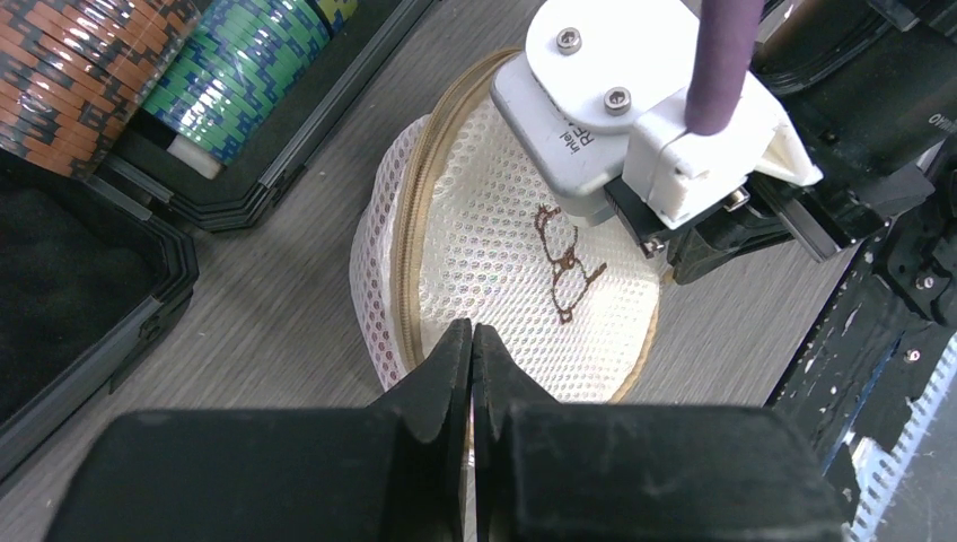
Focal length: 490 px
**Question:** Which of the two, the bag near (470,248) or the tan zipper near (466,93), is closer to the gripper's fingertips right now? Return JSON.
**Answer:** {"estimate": "bag"}

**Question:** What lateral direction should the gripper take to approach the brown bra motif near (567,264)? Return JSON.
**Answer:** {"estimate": "right"}

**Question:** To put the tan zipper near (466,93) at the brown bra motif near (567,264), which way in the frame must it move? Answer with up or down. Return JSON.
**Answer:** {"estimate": "down"}

